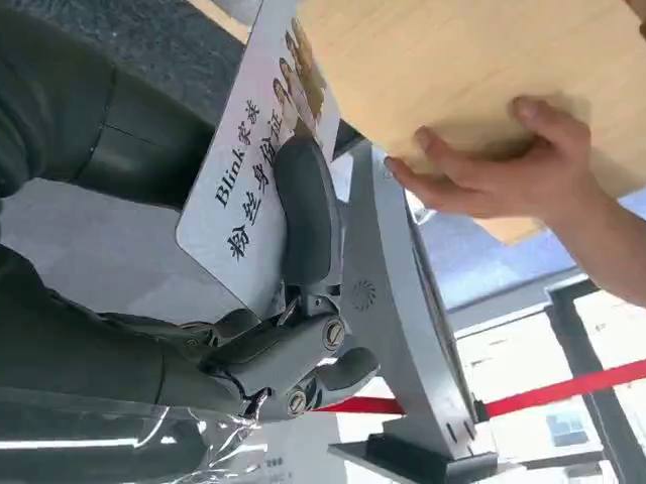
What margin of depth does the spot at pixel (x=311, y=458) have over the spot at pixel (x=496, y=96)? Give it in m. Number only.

2.88

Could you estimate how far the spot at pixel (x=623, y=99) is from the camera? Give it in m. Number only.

0.35

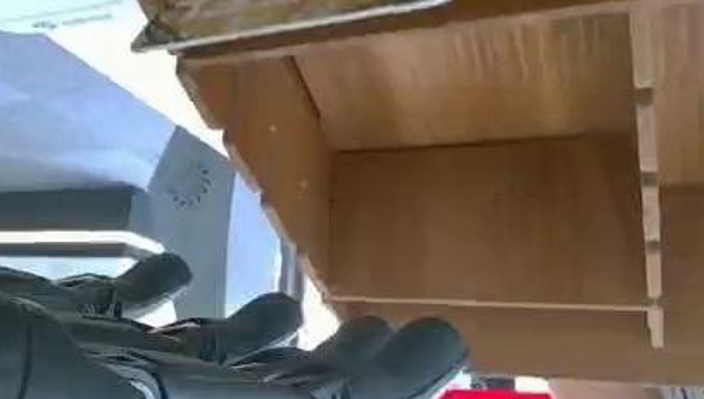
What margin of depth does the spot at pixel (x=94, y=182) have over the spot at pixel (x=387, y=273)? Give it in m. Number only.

3.21

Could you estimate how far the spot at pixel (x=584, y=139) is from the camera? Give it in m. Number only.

0.23

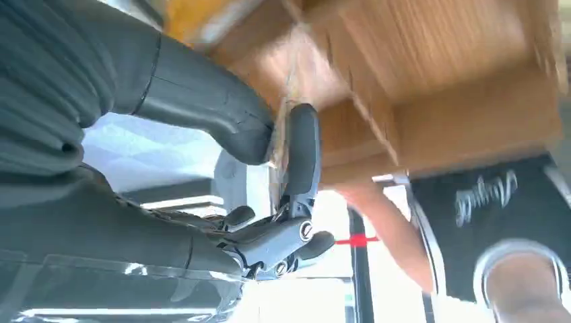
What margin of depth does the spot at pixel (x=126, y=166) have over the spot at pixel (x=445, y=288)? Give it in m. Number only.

2.29

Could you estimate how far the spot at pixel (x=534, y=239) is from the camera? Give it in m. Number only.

0.63

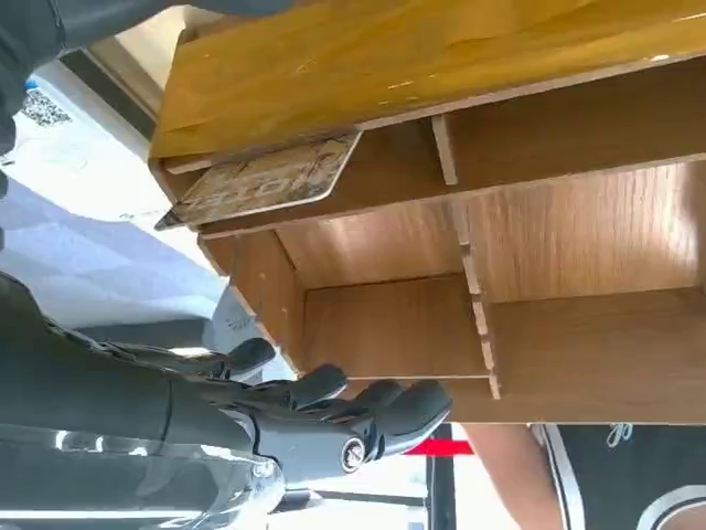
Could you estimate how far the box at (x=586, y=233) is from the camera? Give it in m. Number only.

0.21

